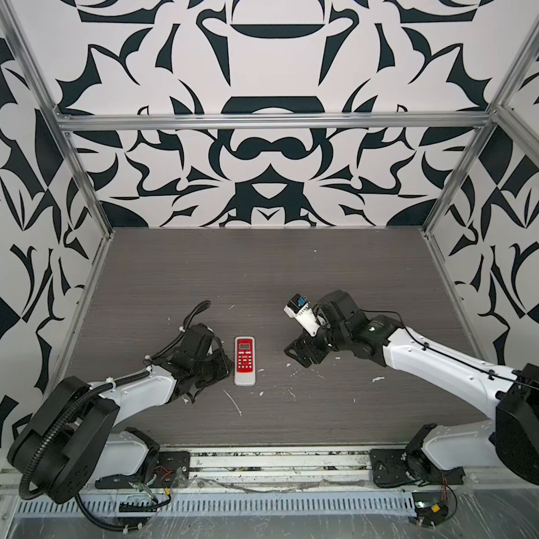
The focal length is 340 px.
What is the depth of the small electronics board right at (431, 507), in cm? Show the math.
Opposite edges: (414, 507), (448, 507)
True size ≈ 6.9 cm
Apparent size = 448 − 414 = 34 px
Distance = focal length × true size ÷ apparent size = 340 × 6.9 ÷ 34 = 69.0 cm
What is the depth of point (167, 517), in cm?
69.8
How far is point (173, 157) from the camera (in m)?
1.053
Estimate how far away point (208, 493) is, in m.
0.726
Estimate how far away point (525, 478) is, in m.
0.449
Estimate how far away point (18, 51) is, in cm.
79.7
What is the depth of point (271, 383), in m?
0.879
